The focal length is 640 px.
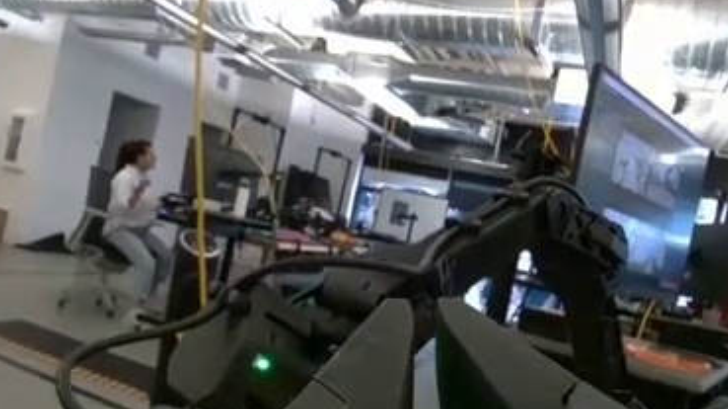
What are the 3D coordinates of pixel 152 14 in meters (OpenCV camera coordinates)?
(-1.796, -1.609, 5.465)

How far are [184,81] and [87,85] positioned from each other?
3.218 feet

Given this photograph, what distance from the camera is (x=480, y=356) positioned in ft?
0.267

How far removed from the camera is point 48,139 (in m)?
6.347

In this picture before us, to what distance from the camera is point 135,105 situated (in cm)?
638.0

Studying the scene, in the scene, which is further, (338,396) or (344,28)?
(344,28)

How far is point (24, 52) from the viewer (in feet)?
20.979

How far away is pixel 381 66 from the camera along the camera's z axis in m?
5.703

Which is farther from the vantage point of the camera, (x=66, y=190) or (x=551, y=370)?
(x=66, y=190)

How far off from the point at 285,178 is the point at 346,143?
66.7 cm

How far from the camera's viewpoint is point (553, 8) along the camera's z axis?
424.5 centimetres

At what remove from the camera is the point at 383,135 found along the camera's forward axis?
226.89 inches

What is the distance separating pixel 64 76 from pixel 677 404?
648.7cm

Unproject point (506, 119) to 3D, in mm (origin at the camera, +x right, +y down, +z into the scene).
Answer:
(1248, -742, 5650)

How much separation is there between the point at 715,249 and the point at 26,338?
4.147 m

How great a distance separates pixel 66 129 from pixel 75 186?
0.576 metres

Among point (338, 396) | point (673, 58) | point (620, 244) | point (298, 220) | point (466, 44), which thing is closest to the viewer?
point (338, 396)

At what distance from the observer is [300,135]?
5.985 metres

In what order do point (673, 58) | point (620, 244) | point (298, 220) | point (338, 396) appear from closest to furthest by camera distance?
point (338, 396) → point (620, 244) → point (673, 58) → point (298, 220)

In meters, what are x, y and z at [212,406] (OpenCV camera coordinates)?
(-0.083, 0.111, 0.346)

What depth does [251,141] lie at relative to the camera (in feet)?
19.368

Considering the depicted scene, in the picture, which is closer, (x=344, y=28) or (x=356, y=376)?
(x=356, y=376)

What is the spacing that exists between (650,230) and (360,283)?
1334 mm
